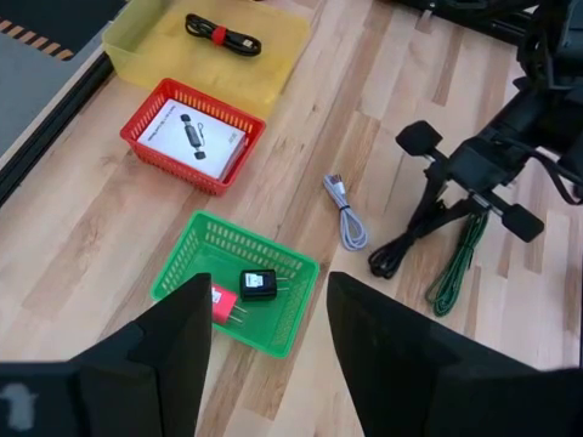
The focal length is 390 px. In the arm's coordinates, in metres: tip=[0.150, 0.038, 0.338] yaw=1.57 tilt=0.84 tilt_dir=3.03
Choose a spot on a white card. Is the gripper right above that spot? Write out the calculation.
White card: at (197, 135)
Spot straight below the gripper: (209, 393)
Error right in the image ≈ -0.029 m
Error up in the image ≈ 0.305 m
Image right, in the arm's axes = (cos(yaw), sin(yaw)) = (cos(1.57), sin(1.57)) = (0.001, 1.000)
Image up, in the arm's axes = (-sin(yaw), cos(yaw)) = (-1.000, 0.001)
Move = error right · image right + error up · image up = -0.029 · (0.001, 1.000) + 0.305 · (-1.000, 0.001) = (-0.305, -0.029) m
New position = tip + move = (0.150, 0.038) + (-0.305, -0.029) = (-0.155, 0.009) m
Length of the move = √((-0.305)² + (-0.029)²) = 0.306 m
Lined up (within 0.02 m)? 0.306 ≥ 0.02, so no
